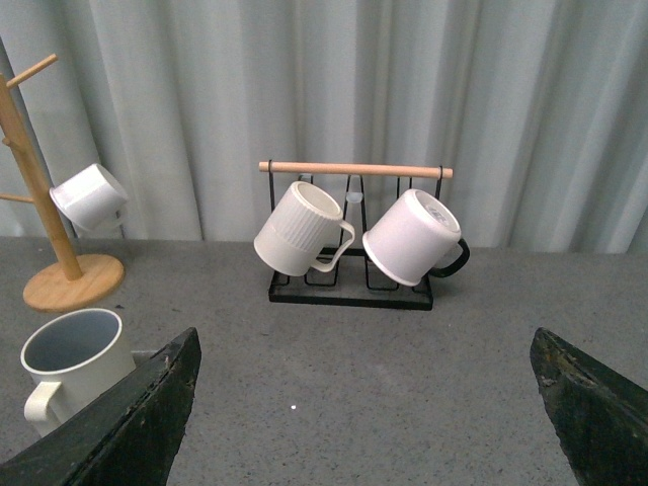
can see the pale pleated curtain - True.
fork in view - False.
